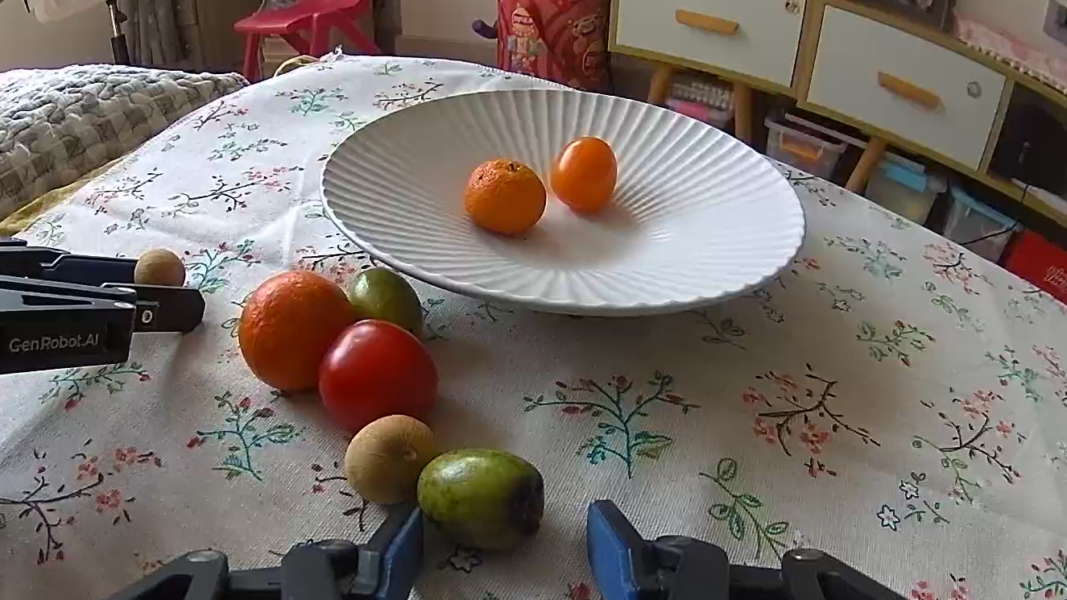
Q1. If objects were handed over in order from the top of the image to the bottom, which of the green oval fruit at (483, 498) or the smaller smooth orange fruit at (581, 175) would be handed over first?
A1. the smaller smooth orange fruit

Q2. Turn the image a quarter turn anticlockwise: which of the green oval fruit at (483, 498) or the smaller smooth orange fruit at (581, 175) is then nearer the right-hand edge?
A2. the green oval fruit

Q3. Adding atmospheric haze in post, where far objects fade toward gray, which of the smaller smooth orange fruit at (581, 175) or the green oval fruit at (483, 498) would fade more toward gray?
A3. the smaller smooth orange fruit

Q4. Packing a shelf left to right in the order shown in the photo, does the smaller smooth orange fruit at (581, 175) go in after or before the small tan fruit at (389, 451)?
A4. after

